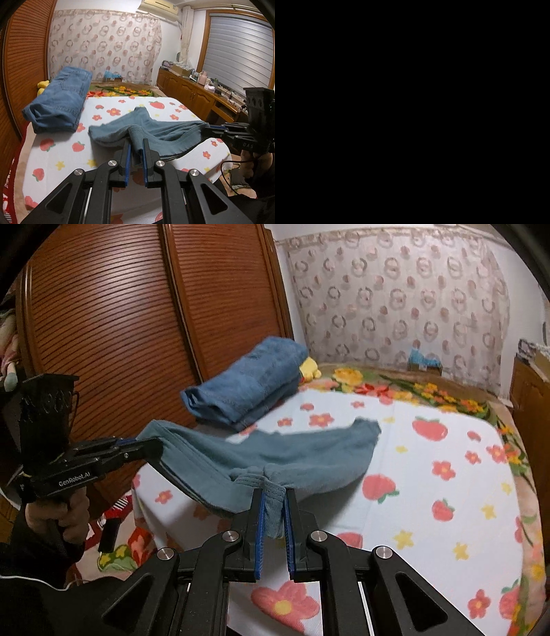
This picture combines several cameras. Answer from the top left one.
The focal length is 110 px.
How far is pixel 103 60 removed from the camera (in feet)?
6.002

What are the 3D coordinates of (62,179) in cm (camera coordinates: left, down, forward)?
(15.2, 13.3, 15.8)

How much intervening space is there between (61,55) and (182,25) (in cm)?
244.4

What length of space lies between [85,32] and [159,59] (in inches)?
61.03

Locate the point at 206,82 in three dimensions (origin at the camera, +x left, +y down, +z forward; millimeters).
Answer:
(-1111, -477, 1509)

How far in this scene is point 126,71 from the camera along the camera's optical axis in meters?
2.069

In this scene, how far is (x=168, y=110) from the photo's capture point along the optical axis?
49.6 centimetres

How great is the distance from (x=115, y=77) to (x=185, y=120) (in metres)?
1.683

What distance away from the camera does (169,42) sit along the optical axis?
6.556 ft

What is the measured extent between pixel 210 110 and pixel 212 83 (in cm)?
58.9

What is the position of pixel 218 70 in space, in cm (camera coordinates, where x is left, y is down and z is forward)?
(-136.9, -71.5, 144.1)

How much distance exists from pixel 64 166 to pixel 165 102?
20.46 inches

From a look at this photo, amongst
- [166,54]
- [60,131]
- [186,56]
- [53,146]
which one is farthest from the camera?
[166,54]

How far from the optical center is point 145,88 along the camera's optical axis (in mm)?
1571

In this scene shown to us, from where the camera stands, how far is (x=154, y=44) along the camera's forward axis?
6.368 ft

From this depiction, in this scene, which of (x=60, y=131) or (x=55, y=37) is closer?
(x=60, y=131)

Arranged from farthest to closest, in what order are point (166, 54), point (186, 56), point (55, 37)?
point (166, 54), point (186, 56), point (55, 37)

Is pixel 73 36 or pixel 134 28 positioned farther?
pixel 134 28

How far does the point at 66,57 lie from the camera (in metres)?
1.537

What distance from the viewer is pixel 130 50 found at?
1.890 metres

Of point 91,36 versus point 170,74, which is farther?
point 170,74

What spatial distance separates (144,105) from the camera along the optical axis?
499 millimetres

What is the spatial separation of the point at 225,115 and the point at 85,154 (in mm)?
1440
